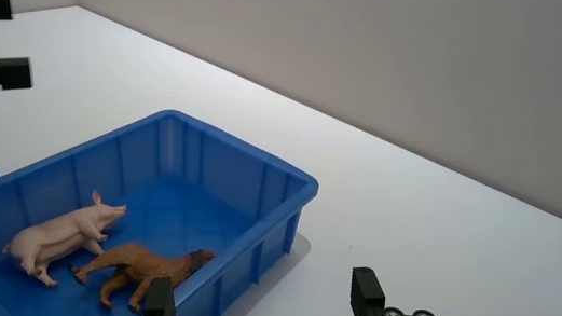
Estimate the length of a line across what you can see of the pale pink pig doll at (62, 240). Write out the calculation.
Physical size ≈ 8.5 cm
Endpoints: (23, 268), (112, 206)
Size in pixels = sqrt((112 - 23)^2 + (268 - 206)^2) = 108 px
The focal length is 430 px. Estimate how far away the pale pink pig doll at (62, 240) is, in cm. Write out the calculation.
Depth = focal length * physical size / size in pixels = 430 * 8.5 / 108 = 33.8 cm
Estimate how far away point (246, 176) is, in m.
0.39
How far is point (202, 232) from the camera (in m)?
0.39
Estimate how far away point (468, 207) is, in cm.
46.6
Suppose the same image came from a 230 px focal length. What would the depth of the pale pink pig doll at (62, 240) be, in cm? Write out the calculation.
Depth = focal length * physical size / size in pixels = 230 * 8.5 / 108 = 18.1 cm
